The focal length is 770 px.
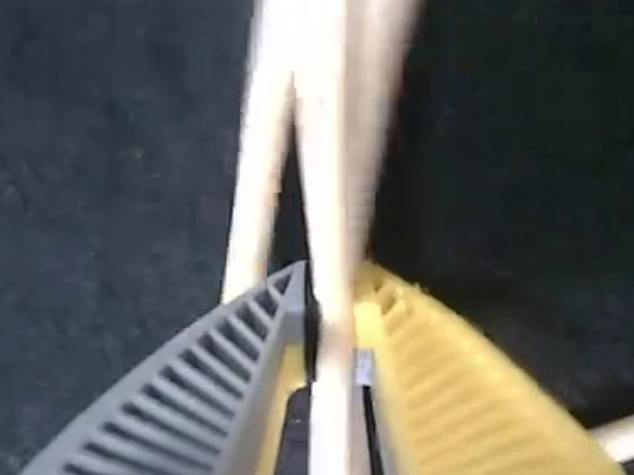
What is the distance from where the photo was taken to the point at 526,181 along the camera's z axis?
11.7cm

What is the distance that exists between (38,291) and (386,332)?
0.065 meters

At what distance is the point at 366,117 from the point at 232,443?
0.049 meters

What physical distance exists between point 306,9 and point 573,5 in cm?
3.8

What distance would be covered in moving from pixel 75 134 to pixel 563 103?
78 millimetres

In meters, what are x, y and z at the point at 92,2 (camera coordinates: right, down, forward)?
(-0.034, -0.036, 0.118)

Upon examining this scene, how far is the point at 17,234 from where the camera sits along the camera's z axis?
13.6 centimetres

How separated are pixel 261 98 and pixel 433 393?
5.1 centimetres

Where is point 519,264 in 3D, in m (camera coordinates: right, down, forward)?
(0.032, 0.004, 0.122)

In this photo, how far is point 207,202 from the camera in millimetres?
127

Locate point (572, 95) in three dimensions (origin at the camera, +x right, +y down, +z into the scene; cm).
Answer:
(3.8, -2.1, 11.0)

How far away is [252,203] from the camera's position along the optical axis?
0.411 feet

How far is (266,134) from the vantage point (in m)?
0.120

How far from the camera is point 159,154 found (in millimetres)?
125

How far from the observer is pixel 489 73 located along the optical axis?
0.111 meters

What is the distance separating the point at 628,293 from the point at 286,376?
0.055m

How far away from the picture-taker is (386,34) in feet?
0.350

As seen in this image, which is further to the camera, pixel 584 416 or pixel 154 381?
pixel 584 416

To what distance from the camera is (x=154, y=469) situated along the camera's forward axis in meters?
0.089
